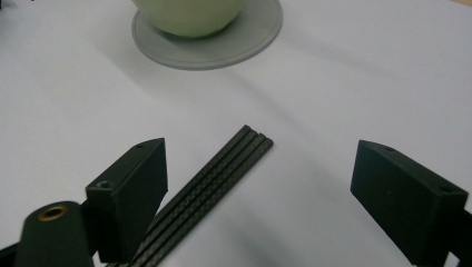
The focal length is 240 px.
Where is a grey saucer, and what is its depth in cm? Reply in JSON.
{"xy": [214, 52], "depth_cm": 22.6}
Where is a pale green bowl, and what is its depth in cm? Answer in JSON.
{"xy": [192, 19], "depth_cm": 19.7}
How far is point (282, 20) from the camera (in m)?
0.25
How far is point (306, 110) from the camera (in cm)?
19.2
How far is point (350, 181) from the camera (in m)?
0.16
